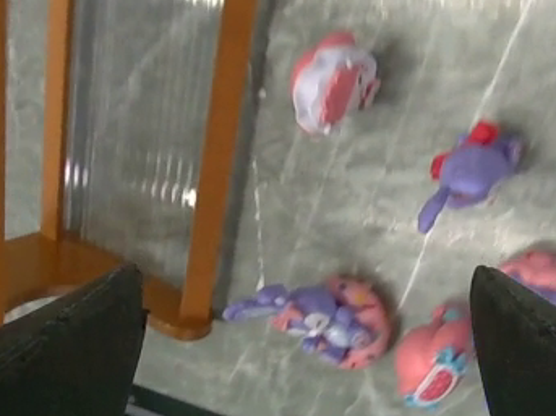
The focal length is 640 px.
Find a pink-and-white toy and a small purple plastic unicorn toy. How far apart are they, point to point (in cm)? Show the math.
Pink-and-white toy: at (336, 81), depth: about 33.1 cm
Small purple plastic unicorn toy: at (483, 159), depth: about 31.1 cm
Offset across the image: about 8.3 cm
Depth offset = 33.1 - 31.1 = 2.0 cm
Total distance = sqrt(offset across the image^2 + depth offset^2) = sqrt(8.3^2 + 2.0^2) = 8.5 cm
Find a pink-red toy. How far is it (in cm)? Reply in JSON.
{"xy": [551, 275], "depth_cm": 32.4}
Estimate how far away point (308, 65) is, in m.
0.33
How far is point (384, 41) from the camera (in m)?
0.37
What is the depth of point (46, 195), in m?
0.53
